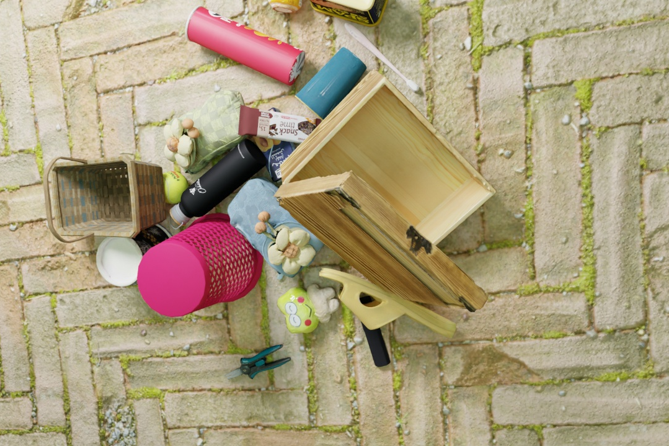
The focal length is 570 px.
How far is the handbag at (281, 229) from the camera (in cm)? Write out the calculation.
Opposite edges: (240, 189), (307, 266)
Real size ≈ 18.8 cm
Size in pixels = √((307 - 240)² + (266 - 189)²) = 102 px
Depth = focal length · real size / size in pixels = 570 · 18.8 / 102 = 105.1 cm
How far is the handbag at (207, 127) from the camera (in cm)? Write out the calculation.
Opposite edges: (164, 153), (244, 105)
Real size ≈ 17.7 cm
Size in pixels = √((244 - 164)² + (153 - 105)²) = 93 px
Depth = focal length · real size / size in pixels = 570 · 17.7 / 93 = 108.5 cm
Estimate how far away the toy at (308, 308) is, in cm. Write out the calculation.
Opposite edges: (277, 306), (339, 306)
Real size ≈ 12.0 cm
Size in pixels = 339 - 277 = 62 px
Depth = focal length · real size / size in pixels = 570 · 12.0 / 62 = 110.3 cm
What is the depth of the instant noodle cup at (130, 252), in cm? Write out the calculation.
Opposite edges: (158, 224), (112, 284)
Real size ≈ 15.4 cm
Size in pixels = √((158 - 112)² + (284 - 224)²) = 76 px
Depth = focal length · real size / size in pixels = 570 · 15.4 / 76 = 115.5 cm
